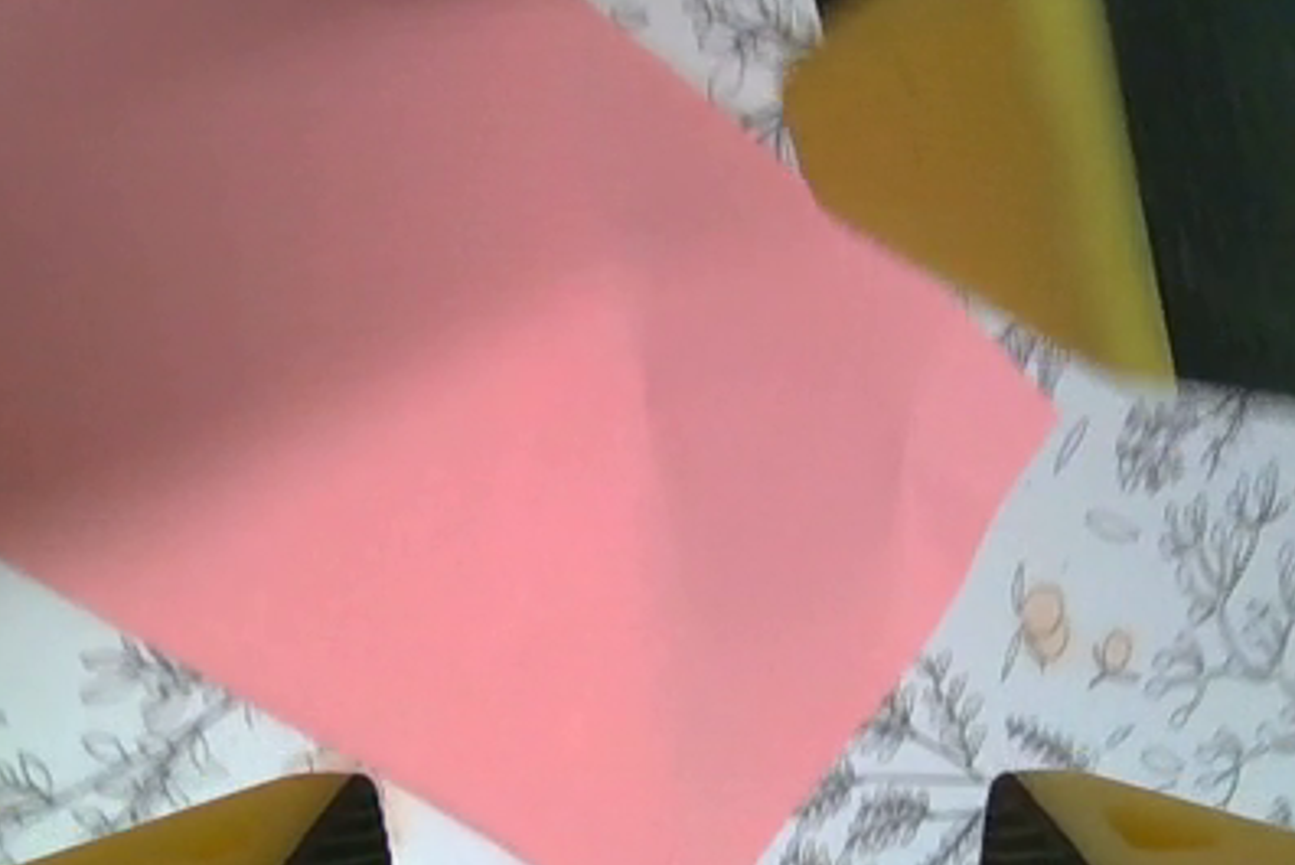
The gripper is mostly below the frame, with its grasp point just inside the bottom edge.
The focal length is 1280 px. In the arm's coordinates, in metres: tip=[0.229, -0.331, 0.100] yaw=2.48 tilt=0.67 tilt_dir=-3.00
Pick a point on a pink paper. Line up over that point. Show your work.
Pink paper: pixel (112, 151)
Spot straight below the gripper: (376, 632)
Gap right in the image: about -0.032 m
Gap up in the image: about 0.062 m
Image right, in the arm's axes = (cos(yaw), sin(yaw)) = (cos(2.48), sin(2.48)) = (-0.789, 0.614)
Image up, in the arm's axes = (-sin(yaw), cos(yaw)) = (-0.614, -0.789)
Move = gap right * image right + gap up * image up = -0.032 * (-0.789, 0.614) + 0.062 * (-0.614, -0.789) = (-0.013, -0.069) m
New position = tip + move = (0.229, -0.331) + (-0.013, -0.069) = (0.216, -0.400) m
Length of the move = sqrt((-0.013)^2 + (-0.069)^2) = 0.070 m
Lined up before moving (within 0.02 m)? 0.070 >= 0.02, so no
